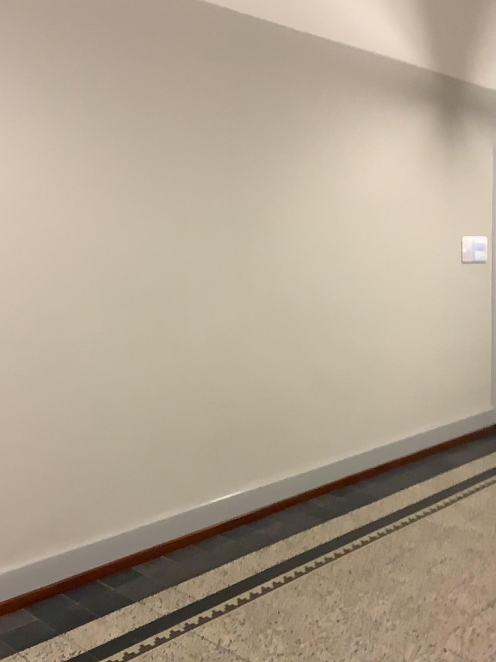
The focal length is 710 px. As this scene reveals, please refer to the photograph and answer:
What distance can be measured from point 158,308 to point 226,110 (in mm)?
1246

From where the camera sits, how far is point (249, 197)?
4320mm

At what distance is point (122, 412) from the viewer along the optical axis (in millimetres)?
3715

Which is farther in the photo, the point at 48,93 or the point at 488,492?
the point at 488,492

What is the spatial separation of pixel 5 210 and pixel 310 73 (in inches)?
93.0

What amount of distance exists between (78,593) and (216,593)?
0.66 meters

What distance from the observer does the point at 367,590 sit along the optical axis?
3360mm

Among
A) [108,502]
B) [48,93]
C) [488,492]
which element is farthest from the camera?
[488,492]

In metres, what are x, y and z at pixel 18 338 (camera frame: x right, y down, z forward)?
(-1.06, 0.03, 3.28)

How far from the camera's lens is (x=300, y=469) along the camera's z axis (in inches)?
185

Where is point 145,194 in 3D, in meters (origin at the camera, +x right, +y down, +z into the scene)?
(-0.54, -0.72, 3.78)

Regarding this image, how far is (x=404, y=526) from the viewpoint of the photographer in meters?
4.18

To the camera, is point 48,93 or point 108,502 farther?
point 108,502

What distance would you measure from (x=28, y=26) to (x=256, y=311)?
6.53 feet

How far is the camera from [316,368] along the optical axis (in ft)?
15.7

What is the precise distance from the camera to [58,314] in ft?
11.2

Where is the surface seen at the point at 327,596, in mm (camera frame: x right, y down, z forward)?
(370, 1244, 3301)

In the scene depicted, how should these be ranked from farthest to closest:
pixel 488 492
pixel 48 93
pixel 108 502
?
pixel 488 492
pixel 108 502
pixel 48 93

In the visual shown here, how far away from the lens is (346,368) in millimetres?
4974

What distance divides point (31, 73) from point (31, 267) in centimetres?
89

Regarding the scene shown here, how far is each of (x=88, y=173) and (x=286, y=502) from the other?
2.45 metres

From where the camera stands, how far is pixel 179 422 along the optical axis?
13.1ft

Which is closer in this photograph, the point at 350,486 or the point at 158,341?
the point at 158,341
